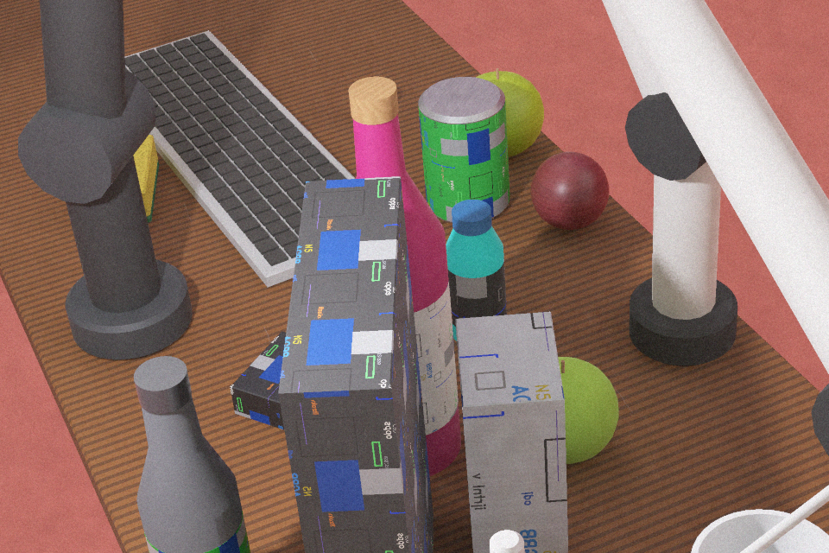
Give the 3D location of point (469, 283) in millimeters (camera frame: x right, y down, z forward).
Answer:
(42, 6, 1212)

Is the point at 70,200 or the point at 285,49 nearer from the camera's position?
the point at 70,200

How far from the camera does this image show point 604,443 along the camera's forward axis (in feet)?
3.658

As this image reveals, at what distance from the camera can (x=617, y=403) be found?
44.02 inches

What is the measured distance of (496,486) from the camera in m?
0.980

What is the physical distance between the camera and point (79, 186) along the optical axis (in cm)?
117.5

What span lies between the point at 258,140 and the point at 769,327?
0.997 meters

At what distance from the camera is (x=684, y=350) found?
119.9cm

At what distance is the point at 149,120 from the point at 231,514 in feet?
1.268

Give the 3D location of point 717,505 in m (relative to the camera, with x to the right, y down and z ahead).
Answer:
(0.209, 0.158, 1.094)

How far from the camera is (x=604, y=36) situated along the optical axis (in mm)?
2924

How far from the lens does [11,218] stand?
1.446 m

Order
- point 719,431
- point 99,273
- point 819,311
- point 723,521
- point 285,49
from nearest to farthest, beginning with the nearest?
1. point 723,521
2. point 819,311
3. point 719,431
4. point 99,273
5. point 285,49

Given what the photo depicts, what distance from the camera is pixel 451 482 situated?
113.2 cm

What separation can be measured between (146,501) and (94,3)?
1.206 ft

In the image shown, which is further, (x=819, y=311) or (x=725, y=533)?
(x=819, y=311)

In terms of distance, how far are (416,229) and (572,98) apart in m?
1.774
